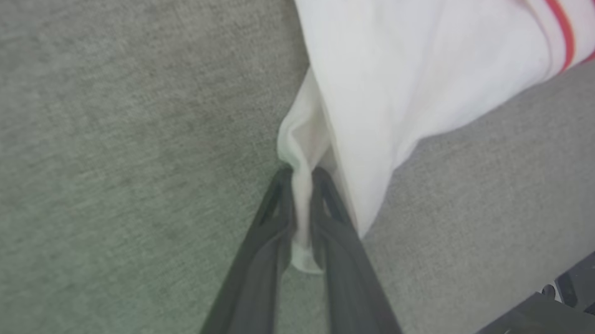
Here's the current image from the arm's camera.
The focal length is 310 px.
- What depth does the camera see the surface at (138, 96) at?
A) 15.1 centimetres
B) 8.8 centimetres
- B
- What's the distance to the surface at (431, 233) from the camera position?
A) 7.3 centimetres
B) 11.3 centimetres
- B
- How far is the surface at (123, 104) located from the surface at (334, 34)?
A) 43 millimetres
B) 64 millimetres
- B
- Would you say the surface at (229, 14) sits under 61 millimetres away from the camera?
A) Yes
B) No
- B
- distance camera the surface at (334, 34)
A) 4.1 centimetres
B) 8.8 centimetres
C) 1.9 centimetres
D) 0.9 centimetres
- B
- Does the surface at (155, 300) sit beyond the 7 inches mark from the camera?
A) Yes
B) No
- B
